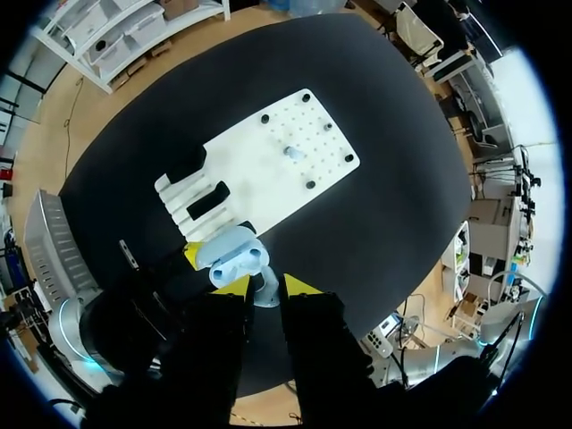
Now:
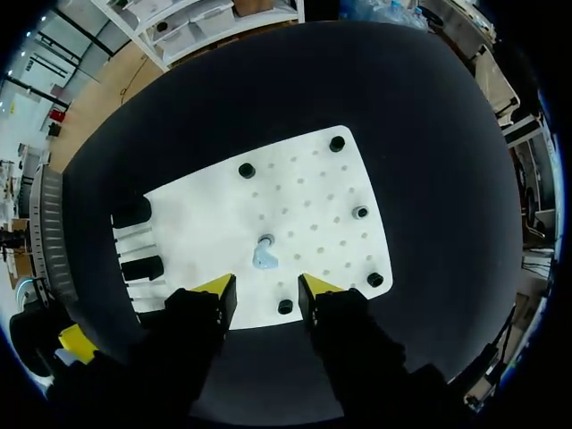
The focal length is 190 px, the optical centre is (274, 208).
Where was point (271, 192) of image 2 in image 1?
[280, 127]
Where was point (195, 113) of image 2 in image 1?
[212, 96]
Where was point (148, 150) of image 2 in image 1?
[180, 127]
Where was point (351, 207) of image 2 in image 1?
[322, 125]
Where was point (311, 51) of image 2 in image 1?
[273, 48]
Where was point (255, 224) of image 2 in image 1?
[277, 145]
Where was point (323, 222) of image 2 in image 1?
[312, 136]
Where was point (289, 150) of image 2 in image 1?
[282, 105]
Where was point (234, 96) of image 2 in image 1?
[237, 83]
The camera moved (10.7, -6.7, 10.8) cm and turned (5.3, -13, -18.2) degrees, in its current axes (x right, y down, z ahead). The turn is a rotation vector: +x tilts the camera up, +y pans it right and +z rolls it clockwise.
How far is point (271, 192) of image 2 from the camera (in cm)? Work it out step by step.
In image 1: (280, 127)
Lens distortion: too large to triangulate
Depth: about 15.8 cm
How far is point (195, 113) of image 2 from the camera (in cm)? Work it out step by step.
In image 1: (212, 96)
Lens distortion: too large to triangulate
Depth: about 18.0 cm
